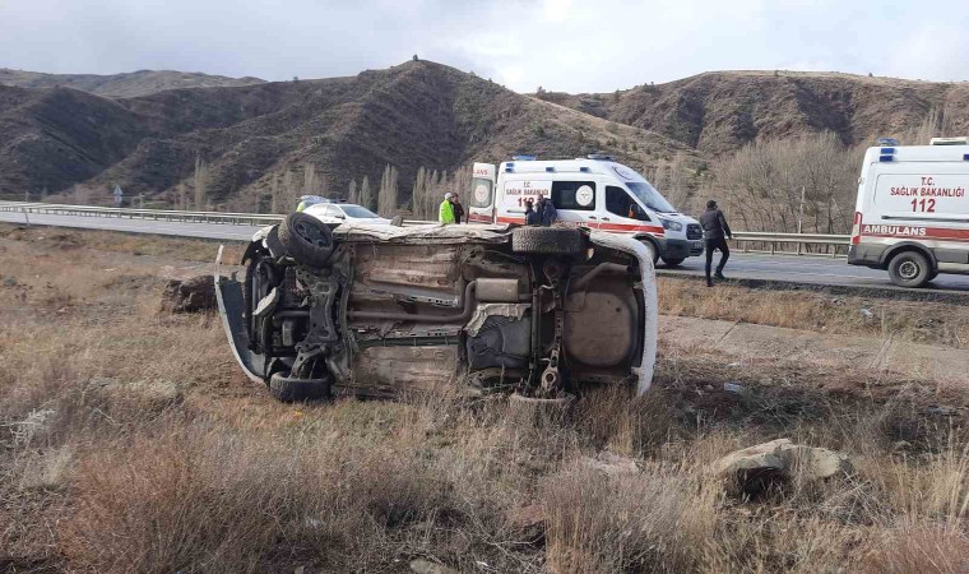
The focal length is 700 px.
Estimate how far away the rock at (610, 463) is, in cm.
437.5
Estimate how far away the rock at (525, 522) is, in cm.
363.9
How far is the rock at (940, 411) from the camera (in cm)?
614.8
